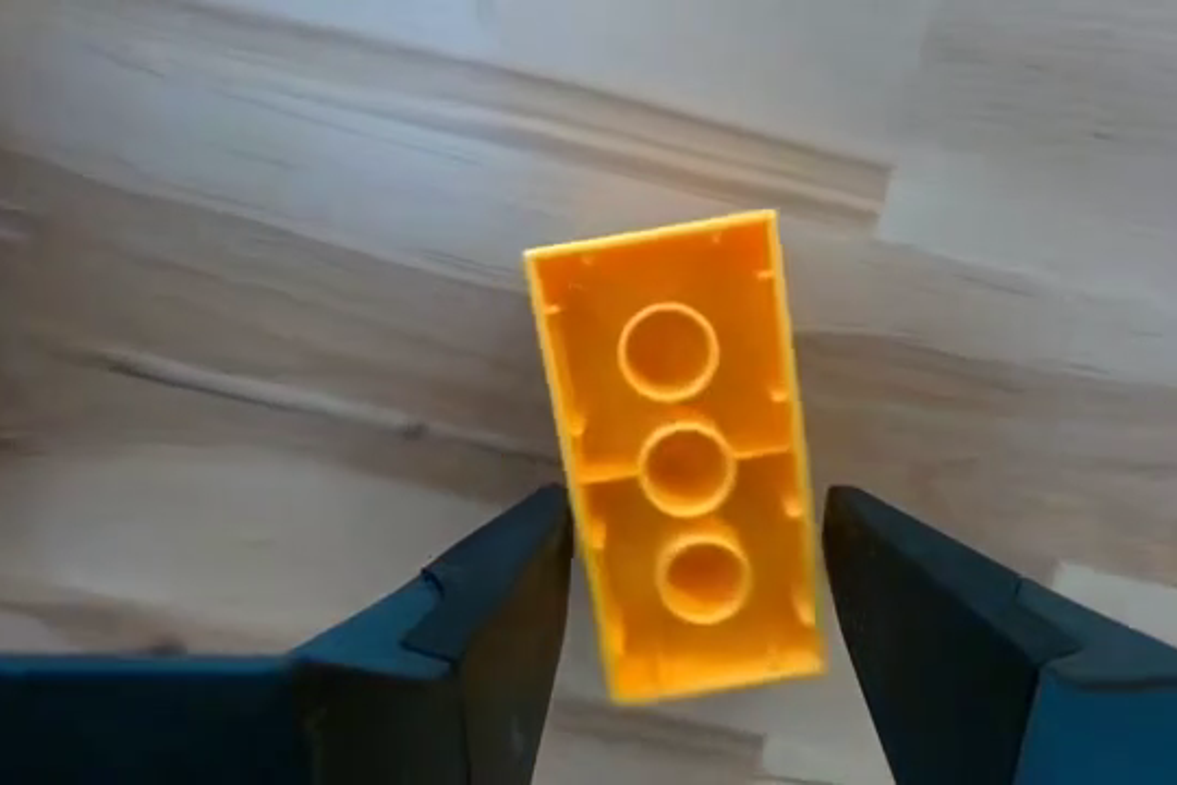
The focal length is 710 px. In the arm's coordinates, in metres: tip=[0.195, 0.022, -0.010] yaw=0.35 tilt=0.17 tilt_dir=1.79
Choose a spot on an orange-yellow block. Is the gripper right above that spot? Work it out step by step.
Orange-yellow block: at (663, 319)
Where the gripper would land: (711, 522)
Offset right in the picture ≈ -0.007 m
Offset up in the picture ≈ 0.032 m
Picture right, in the arm's axes = (cos(yaw), sin(yaw)) = (cos(0.35), sin(0.35)) = (0.939, 0.343)
Picture up, in the arm's axes = (-sin(yaw), cos(yaw)) = (-0.343, 0.939)
Move = offset right · picture right + offset up · picture up = -0.007 · (0.939, 0.343) + 0.032 · (-0.343, 0.939) = (-0.018, 0.028) m
Target = tip + move = (0.195, 0.022) + (-0.018, 0.028) = (0.177, 0.050) m
Distance to move = √((-0.018)² + 0.028²) = 0.033 m
Lined up (within 0.02 m)? 0.033 ≥ 0.02, so no
